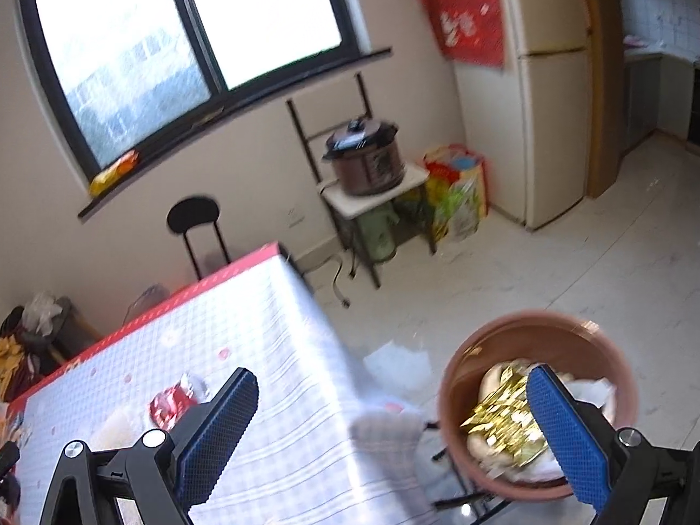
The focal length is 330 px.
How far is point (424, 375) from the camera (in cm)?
116.1
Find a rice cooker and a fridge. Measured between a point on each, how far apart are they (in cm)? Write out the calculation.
Rice cooker: at (362, 153), depth ≈ 113.1 cm
Fridge: at (527, 121), depth ≈ 115.9 cm
Offset in the image plane ≈ 67.6 cm
Depth offset = 115.9 − 113.1 = 2.8 cm
Total distance = √(offset in the image plane² + depth offset²) = √(67.6² + 2.8²) = 67.7 cm
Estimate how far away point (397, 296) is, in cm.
146.7
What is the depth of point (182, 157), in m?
1.11
